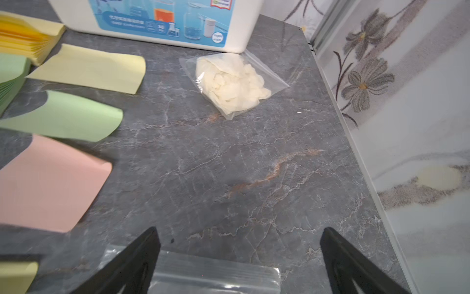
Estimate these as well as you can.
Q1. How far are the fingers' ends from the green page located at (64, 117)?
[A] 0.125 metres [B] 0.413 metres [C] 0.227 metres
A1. C

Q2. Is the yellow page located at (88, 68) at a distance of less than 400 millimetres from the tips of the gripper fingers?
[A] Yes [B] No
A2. A

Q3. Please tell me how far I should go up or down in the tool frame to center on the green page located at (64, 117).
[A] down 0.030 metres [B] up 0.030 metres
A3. B

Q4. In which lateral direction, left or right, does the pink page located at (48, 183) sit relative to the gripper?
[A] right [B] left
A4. B

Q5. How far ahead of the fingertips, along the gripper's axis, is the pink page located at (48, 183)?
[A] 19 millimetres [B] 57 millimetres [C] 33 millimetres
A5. B

